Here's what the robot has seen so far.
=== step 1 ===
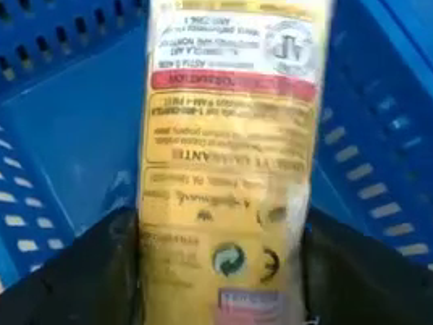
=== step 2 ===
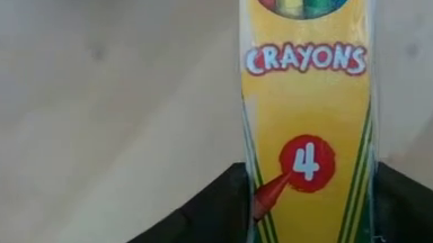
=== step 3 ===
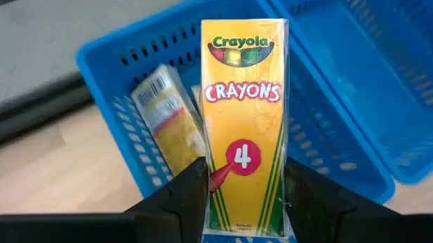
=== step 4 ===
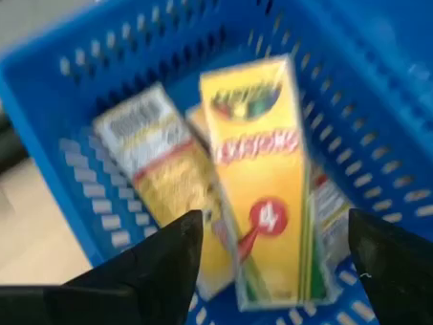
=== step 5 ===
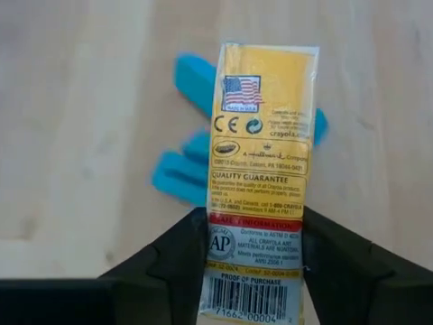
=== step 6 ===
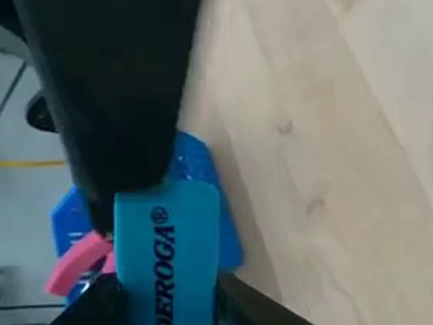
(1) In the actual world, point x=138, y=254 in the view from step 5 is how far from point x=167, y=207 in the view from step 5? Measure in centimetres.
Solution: It comes to 9.2 centimetres.
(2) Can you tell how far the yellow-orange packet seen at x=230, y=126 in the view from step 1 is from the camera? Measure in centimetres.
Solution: Roughly 8.8 centimetres.
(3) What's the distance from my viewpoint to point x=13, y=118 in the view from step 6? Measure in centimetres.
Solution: The depth is 299.9 centimetres.
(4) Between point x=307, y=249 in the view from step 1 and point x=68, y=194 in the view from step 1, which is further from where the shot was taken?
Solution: Probably point x=68, y=194 in the view from step 1.
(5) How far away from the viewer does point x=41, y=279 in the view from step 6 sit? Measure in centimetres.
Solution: The camera is 247.6 centimetres from point x=41, y=279 in the view from step 6.
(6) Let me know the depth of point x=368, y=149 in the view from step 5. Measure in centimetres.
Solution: Somewhere near 15.8 centimetres.
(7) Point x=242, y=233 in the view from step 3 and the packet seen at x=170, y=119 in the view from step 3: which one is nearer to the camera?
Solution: The closer one is point x=242, y=233 in the view from step 3.
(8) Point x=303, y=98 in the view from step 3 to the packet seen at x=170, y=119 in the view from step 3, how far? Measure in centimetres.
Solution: Best guess: 8.8 centimetres.
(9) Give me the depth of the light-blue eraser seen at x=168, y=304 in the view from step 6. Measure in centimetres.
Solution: 9.5 centimetres.
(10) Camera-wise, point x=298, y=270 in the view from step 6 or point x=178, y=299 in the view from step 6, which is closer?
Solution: It's point x=178, y=299 in the view from step 6.
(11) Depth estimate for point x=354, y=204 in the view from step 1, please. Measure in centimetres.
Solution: It's about 17.9 centimetres away.
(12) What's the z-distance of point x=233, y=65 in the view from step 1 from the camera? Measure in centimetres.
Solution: Depth: 8.7 centimetres.
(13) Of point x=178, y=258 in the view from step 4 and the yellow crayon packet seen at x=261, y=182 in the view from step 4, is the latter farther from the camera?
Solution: Yes
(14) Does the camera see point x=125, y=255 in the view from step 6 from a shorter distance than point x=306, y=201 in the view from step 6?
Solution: Yes
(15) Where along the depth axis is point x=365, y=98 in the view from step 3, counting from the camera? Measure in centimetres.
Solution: About 18.5 centimetres from the camera.
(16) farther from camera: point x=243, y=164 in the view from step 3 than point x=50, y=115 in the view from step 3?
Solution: No
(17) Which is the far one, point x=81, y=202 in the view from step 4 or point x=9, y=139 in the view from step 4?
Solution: Point x=9, y=139 in the view from step 4 is farther.
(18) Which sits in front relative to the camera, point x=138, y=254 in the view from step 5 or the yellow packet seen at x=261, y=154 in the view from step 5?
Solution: Point x=138, y=254 in the view from step 5 is nearer.
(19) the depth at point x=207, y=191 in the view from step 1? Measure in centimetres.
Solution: It's 9.0 centimetres away.
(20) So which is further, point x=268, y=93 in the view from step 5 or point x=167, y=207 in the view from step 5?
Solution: Looks like point x=167, y=207 in the view from step 5.
